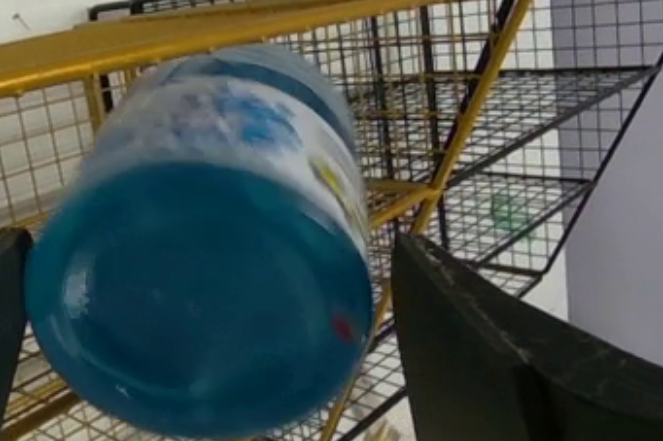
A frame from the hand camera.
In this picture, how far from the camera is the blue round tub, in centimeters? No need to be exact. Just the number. 13
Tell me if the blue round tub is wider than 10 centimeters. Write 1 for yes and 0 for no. 0
